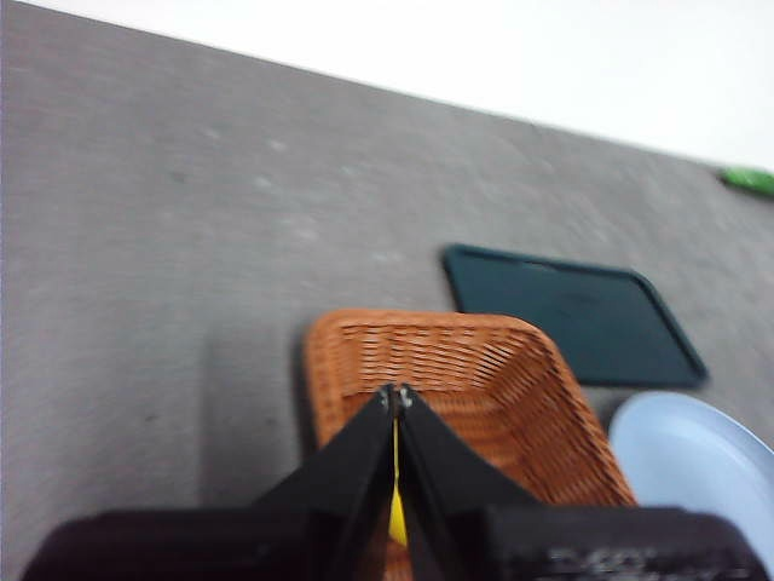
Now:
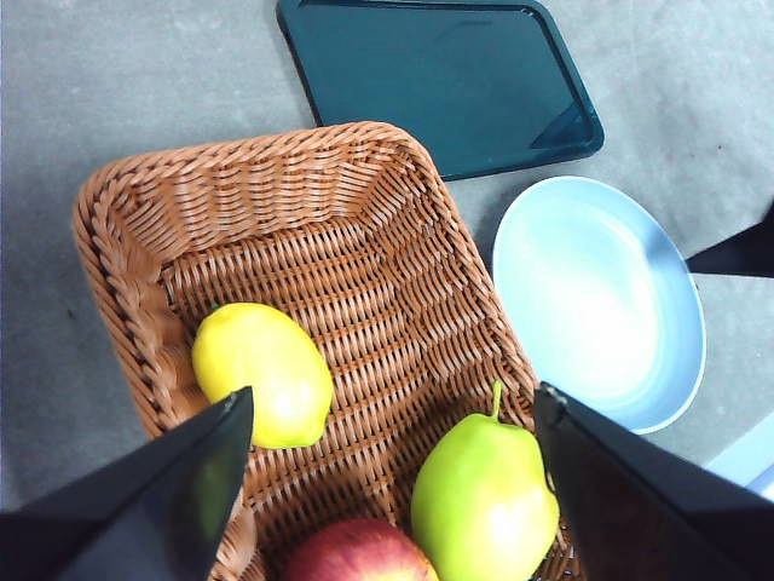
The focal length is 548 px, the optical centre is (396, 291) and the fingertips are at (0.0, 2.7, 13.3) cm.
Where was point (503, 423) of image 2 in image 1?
out of view
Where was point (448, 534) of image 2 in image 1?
out of view
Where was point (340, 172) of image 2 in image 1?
[481, 350]
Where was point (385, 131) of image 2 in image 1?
[518, 323]
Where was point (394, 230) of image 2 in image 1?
[522, 405]
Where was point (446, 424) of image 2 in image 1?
out of view
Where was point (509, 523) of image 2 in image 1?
out of view
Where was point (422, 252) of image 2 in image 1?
[547, 423]
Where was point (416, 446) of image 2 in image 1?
out of view
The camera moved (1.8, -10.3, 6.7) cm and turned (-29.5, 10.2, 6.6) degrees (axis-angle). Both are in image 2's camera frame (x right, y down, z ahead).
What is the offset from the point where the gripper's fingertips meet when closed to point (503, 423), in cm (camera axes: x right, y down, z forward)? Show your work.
In image 1: out of view, so can't triangulate
Estimated depth ≈ 32.0 cm
Right of the camera = (x − centre x) × depth ÷ focal length = (503 − 396) × 32.0 ÷ 548 = 6.2 cm
Down from the camera = (y − centre y) × depth ÷ focal length = (423 − 291) × 32.0 ÷ 548 = 7.7 cm
Offset = (right, down, depth) − fingertips = (6.2, 7.7, 32.0) − (0.0, 2.7, 13.3) = (6.2, 5.0, 18.7) cm
Between the fingers? no
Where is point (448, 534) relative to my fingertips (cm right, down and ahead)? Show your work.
In image 1: out of view, so can't triangulate
Estimated depth ≈ 26.8 cm
Right of the camera = (x − centre x) × depth ÷ focal length = (448 − 396) × 26.8 ÷ 548 = 2.5 cm
Down from the camera = (y − centre y) × depth ÷ focal length = (534 − 291) × 26.8 ÷ 548 = 11.9 cm
Offset = (right, down, depth) − fingertips = (2.5, 11.9, 26.8) − (0.0, 2.7, 13.3) = (2.5, 9.2, 13.5) cm
Between the fingers? no
